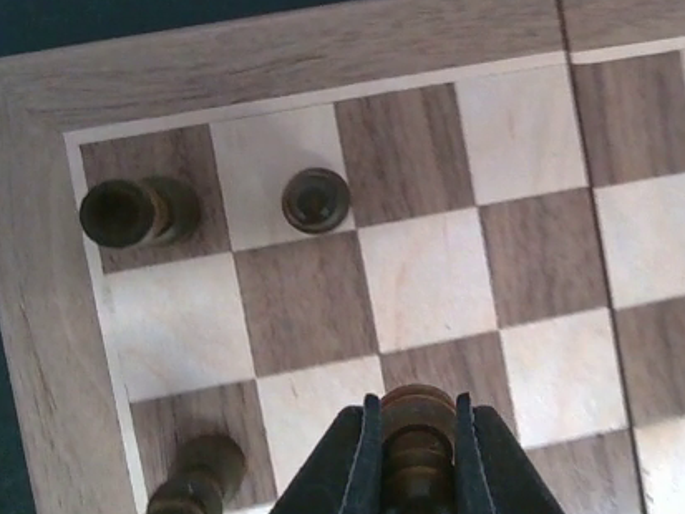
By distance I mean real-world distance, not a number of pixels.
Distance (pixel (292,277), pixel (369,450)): 8.4 cm
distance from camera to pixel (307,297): 15.8 cm
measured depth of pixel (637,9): 15.1 cm
